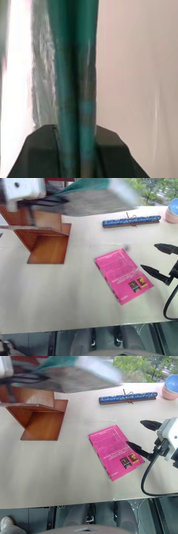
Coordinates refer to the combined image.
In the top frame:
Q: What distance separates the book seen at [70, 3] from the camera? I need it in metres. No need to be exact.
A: It's about 0.07 m away.
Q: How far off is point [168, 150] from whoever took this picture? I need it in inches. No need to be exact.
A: Approximately 15 in.
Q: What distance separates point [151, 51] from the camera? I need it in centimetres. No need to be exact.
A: Somewhere near 44 cm.
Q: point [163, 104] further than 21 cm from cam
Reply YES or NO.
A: YES.
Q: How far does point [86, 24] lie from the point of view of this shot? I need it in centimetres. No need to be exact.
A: 7 cm, roughly.
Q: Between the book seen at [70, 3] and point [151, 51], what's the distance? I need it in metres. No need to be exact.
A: That's roughly 0.38 m.
